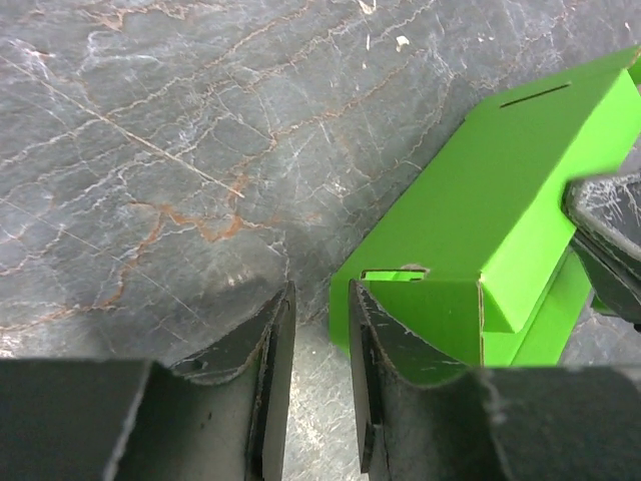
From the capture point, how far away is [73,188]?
127 millimetres

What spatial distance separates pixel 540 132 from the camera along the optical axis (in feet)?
0.498

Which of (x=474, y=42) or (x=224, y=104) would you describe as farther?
(x=474, y=42)

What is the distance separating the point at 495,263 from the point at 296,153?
95mm

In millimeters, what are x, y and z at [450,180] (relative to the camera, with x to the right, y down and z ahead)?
(52, -25, 165)

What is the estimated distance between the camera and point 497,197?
0.133 m

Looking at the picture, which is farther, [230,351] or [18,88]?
[18,88]

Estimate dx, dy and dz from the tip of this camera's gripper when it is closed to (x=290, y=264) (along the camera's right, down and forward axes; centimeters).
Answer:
(-1.2, -1.0, 1.4)

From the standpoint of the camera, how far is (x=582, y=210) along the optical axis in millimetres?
124

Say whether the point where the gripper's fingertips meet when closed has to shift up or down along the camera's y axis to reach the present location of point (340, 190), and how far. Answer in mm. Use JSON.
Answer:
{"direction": "up", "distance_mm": 42}

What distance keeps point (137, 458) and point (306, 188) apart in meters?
0.143

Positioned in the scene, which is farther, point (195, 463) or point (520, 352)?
point (520, 352)

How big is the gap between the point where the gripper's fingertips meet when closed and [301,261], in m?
0.022

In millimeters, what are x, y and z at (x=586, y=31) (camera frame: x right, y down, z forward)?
(198, -160, 297)

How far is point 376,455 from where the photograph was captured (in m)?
0.071

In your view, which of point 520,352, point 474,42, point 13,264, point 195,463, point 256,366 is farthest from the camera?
point 474,42

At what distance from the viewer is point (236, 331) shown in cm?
9.8

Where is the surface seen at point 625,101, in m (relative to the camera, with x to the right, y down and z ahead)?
(0.116, -0.054, 0.150)

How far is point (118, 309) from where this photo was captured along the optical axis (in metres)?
0.131

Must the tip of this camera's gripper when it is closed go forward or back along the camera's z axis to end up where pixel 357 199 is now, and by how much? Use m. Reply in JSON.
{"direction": "forward", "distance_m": 0.032}

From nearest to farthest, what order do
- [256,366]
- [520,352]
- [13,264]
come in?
[256,366] → [13,264] → [520,352]

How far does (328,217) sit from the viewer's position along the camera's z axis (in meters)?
0.173

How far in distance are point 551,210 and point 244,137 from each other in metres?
0.114

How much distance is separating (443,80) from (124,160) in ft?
0.551

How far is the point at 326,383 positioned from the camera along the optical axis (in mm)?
167

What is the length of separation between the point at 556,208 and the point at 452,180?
0.047 m

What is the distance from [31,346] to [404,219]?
0.135 metres
